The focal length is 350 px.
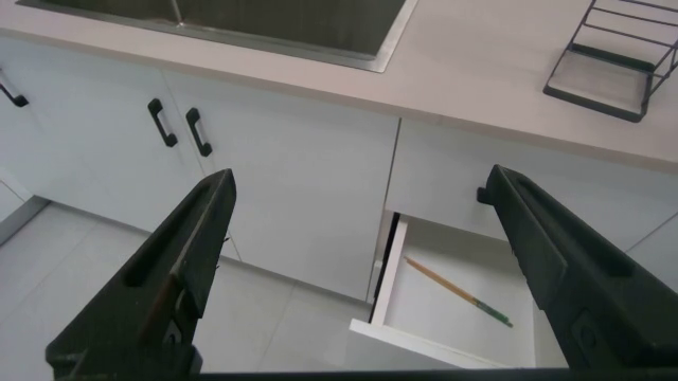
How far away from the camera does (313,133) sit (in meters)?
0.557

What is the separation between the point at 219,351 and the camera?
991mm

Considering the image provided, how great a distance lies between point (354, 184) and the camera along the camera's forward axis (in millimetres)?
622

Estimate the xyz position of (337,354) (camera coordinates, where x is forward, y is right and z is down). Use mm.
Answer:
(988, 3, 462)

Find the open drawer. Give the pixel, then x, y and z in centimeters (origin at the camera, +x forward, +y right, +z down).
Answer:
[430,316], at (69.4, 19.1, 25.0)

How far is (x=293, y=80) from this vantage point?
48.4cm

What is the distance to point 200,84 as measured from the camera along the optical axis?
0.547 m

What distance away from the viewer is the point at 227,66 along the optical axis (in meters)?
0.504

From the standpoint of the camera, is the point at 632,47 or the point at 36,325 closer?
the point at 632,47

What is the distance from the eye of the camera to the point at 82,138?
0.793 meters

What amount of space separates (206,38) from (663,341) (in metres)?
0.624

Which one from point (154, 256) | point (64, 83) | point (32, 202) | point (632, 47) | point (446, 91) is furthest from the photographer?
point (32, 202)

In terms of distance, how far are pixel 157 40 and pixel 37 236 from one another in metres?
1.092

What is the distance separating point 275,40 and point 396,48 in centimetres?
19.5

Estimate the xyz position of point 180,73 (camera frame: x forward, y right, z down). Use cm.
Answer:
(54.1, -24.5, -18.8)

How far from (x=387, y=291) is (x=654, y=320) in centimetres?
53.8

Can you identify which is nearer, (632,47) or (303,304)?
(632,47)

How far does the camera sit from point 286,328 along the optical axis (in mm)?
1030
